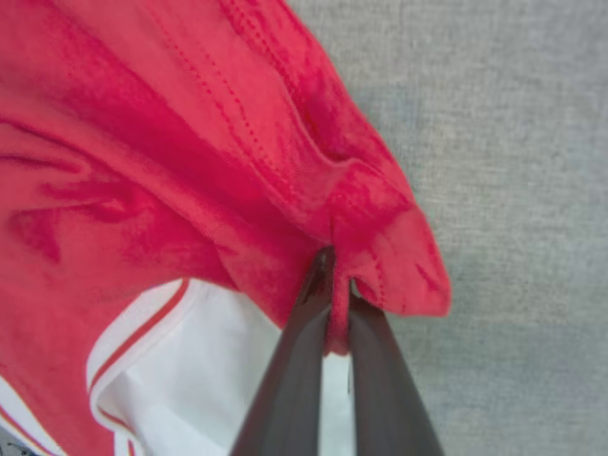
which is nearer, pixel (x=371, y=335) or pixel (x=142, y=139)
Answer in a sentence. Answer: Pixel (x=371, y=335) is nearer.
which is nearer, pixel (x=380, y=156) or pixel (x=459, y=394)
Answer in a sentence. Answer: Pixel (x=380, y=156) is nearer.
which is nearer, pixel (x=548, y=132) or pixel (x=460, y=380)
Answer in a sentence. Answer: Pixel (x=548, y=132) is nearer.
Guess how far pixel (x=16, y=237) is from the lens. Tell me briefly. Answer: Maybe 115 millimetres.
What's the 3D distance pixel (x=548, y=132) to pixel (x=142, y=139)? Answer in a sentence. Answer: It's about 123 millimetres.
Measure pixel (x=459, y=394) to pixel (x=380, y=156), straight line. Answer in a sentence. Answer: My estimate is 99 millimetres.
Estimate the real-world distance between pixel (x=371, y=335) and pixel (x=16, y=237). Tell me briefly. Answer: About 129 millimetres.
